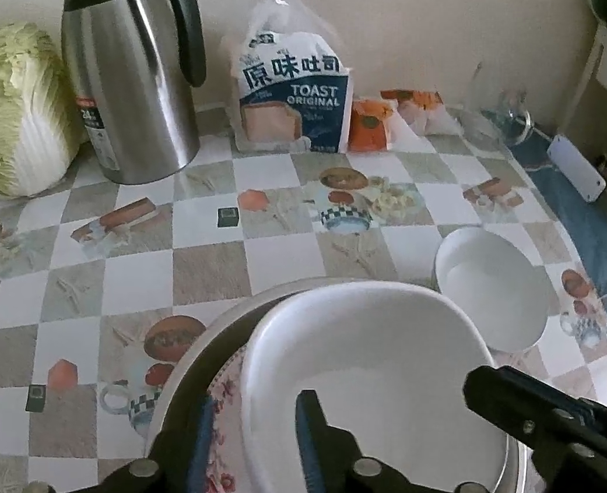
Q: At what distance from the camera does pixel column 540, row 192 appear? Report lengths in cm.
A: 43.8 centimetres
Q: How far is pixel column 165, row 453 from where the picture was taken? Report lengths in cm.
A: 7.6 centimetres
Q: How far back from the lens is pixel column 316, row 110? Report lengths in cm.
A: 36.5 centimetres
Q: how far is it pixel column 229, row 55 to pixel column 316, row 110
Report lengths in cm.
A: 10.8 centimetres
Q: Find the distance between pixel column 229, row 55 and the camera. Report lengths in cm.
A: 33.0 centimetres
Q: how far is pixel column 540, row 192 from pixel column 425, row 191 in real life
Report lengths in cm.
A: 21.1 centimetres
